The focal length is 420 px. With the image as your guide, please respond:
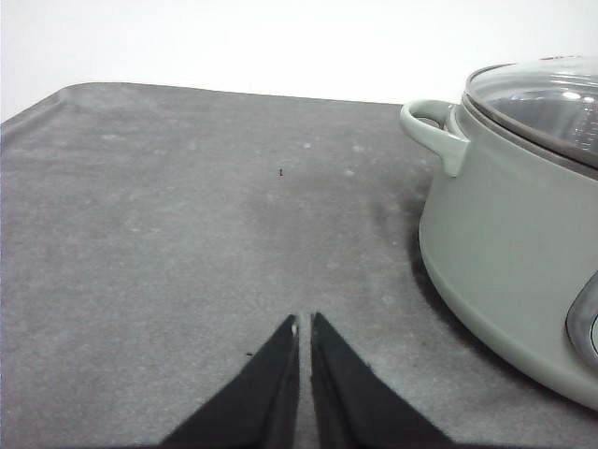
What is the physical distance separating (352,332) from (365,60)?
539 mm

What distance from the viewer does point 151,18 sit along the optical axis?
65.8cm

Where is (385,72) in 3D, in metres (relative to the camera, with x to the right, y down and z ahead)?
(0.124, -0.251, 0.708)

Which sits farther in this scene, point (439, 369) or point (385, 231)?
point (385, 231)

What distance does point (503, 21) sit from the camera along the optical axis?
26.17 inches

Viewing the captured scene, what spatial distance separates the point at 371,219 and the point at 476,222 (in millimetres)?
166

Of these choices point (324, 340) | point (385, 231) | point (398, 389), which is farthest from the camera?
point (385, 231)

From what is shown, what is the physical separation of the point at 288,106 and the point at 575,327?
1.844 ft

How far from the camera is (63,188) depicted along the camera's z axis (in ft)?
1.347

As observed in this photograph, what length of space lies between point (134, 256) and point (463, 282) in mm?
242

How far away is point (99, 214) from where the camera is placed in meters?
0.378

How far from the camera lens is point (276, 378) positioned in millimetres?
91

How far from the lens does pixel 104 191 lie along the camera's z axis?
413 mm

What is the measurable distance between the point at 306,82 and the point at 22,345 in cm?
57.9

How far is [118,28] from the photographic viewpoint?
66.6cm

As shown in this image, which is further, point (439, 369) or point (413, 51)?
point (413, 51)

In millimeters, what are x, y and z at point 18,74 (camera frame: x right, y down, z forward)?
(-483, -247, 701)

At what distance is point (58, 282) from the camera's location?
30.1 centimetres

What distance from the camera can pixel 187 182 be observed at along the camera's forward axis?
0.439 meters

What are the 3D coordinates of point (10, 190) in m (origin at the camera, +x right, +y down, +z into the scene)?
(-0.283, -0.031, 0.402)

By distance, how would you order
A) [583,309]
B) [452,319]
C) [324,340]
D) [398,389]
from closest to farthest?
[324,340]
[583,309]
[398,389]
[452,319]

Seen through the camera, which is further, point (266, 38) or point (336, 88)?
point (336, 88)

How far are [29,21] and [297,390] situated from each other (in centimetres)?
78.3
